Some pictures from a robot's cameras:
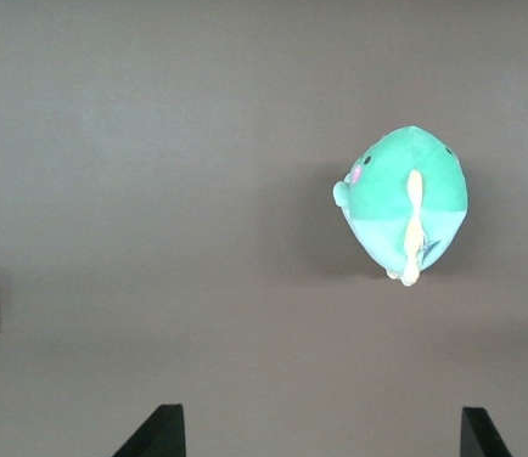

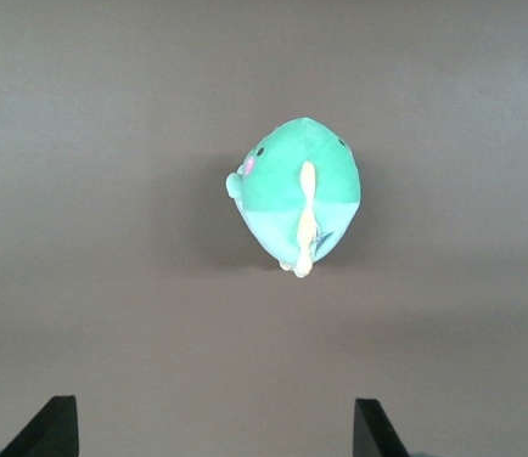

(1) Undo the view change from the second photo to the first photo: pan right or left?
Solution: right
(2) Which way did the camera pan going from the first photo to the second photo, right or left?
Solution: right
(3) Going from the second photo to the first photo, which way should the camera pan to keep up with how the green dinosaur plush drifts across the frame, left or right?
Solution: right
